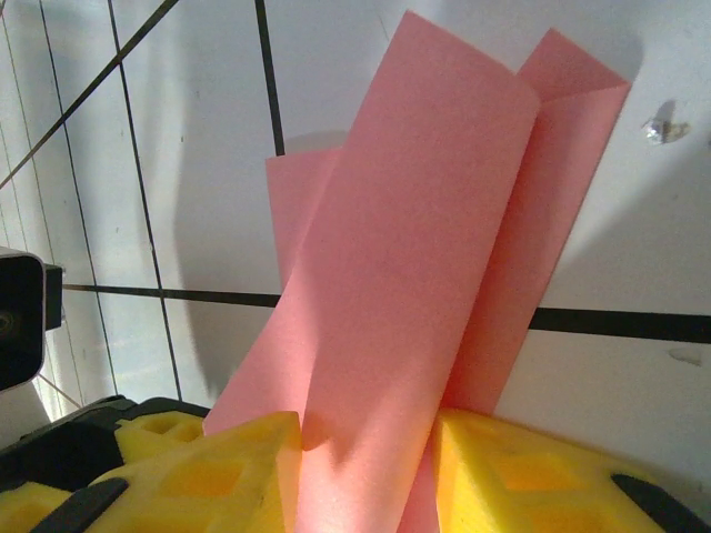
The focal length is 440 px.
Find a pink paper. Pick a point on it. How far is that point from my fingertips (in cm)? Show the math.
Where the fingertips would meet: at (364, 433), depth ≈ 9.3 cm
Pink paper: at (371, 313), depth ≈ 8.2 cm
Ahead = object depth − fingertip depth = 8.2 − 9.3 = -1.1 cm
Right of the fingertips ≈ 0.1 cm
Down from the fingertips ≈ -2.6 cm
Total distance = √(ahead² + right² + down²) = √((-1.1)² + 0.1² + (-2.6)²) = 2.8 cm
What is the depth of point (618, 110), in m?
0.062
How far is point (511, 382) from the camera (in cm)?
8.1
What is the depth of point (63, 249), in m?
0.302
